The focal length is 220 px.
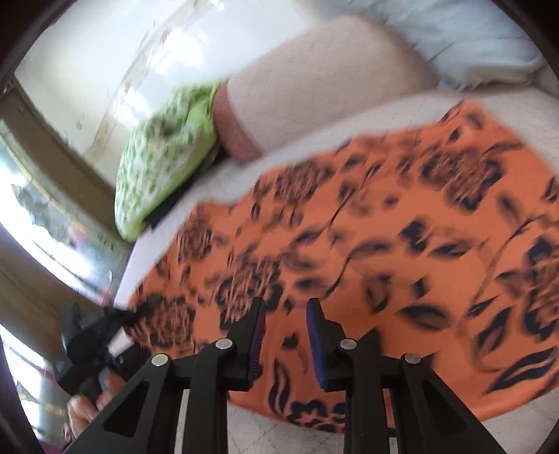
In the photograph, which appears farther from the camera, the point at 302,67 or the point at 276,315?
the point at 302,67

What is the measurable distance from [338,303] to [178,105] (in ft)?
1.988

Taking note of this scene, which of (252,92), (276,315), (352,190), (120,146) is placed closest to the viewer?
(276,315)

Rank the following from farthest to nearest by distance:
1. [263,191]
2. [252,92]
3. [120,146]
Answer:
[120,146], [252,92], [263,191]

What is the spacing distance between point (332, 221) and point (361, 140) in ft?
0.370

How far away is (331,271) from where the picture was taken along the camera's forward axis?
0.147 m

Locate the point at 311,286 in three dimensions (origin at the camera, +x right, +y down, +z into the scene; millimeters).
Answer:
(20, 29, 149)

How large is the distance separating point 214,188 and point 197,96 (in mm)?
317

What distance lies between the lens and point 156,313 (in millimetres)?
212

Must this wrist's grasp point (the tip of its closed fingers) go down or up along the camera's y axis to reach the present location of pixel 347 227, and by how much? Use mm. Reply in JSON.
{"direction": "up", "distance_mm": 50}

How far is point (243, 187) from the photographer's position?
0.391m

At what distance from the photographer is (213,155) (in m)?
0.527

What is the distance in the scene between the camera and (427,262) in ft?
0.357

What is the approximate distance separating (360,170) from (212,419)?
0.208 m

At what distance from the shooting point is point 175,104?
0.438 m

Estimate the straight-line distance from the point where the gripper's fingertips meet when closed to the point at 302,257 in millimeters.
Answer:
50

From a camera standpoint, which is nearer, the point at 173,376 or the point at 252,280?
the point at 173,376

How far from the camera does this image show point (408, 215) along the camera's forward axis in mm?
133

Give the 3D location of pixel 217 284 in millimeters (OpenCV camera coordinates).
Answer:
(-67, 40, 211)

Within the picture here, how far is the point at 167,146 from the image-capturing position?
36.2 centimetres

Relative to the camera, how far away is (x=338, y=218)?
6.73 inches

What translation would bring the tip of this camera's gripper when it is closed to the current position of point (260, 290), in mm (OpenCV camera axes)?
(-20, 1, 44)

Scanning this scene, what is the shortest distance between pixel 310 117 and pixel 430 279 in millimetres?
396

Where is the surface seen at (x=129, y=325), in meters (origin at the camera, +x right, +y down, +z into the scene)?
(-0.182, 0.094, 0.193)

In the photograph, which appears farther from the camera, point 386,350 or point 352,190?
point 352,190

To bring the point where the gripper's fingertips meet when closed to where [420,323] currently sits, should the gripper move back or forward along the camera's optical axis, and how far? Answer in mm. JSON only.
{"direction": "back", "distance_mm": 36}
